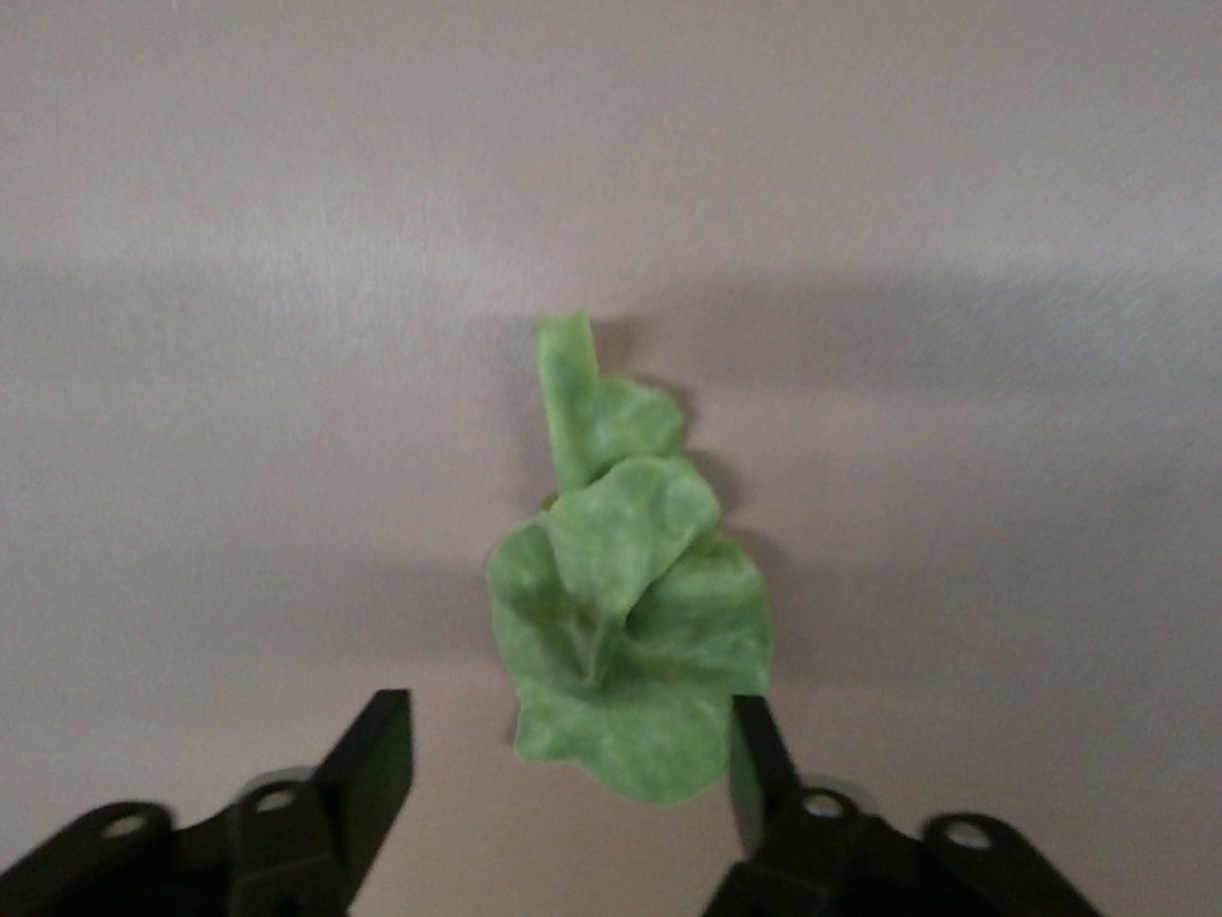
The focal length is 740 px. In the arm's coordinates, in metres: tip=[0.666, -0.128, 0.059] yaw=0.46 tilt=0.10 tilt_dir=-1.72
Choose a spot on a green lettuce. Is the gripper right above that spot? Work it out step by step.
Green lettuce: at (631, 610)
Where the gripper would land: (591, 653)
Error right in the image ≈ 0.012 m
Error up in the image ≈ 0.013 m
Image right, in the arm's axes = (cos(yaw), sin(yaw)) = (cos(0.46), sin(0.46)) = (0.896, 0.444)
Image up, in the arm's axes = (-sin(yaw), cos(yaw)) = (-0.444, 0.896)
Move = error right · image right + error up · image up = 0.012 · (0.896, 0.444) + 0.013 · (-0.444, 0.896) = (0.005, 0.017) m
New position = tip + move = (0.666, -0.128) + (0.005, 0.017) = (0.671, -0.111) m
Distance to move = √(0.005² + 0.017²) = 0.018 m
Lined up (within 0.02 m)? 0.018 < 0.02, so yes
